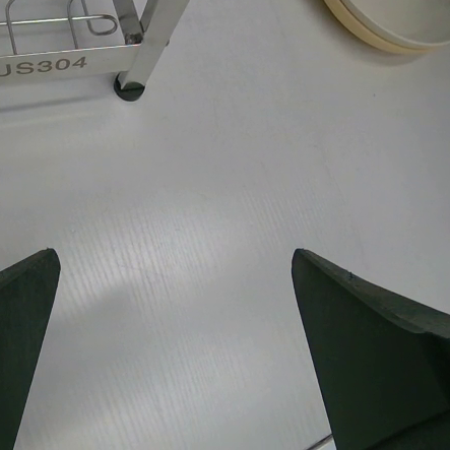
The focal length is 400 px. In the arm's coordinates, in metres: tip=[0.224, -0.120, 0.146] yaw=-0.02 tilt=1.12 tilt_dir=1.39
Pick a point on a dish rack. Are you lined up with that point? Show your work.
Dish rack: pixel (131, 59)
Going straight down, the gripper lands at: (113, 277)
Offset right in the picture ≈ -0.003 m
Offset up in the picture ≈ 0.131 m
Picture right, in the arm's axes = (cos(yaw), sin(yaw)) = (cos(-0.02), sin(-0.02)) = (1.000, -0.020)
Picture up, in the arm's axes = (-sin(yaw), cos(yaw)) = (0.020, 1.000)
Move = offset right × picture right + offset up × picture up = -0.003 × (1.000, -0.020) + 0.131 × (0.020, 1.000) = (0.000, 0.131) m
New position = tip + move = (0.224, -0.120) + (0.000, 0.131) = (0.224, 0.011) m
Length of the move = √(0.000² + 0.131²) = 0.131 m
Lined up (within 0.02 m)? 0.131 ≥ 0.02, so no
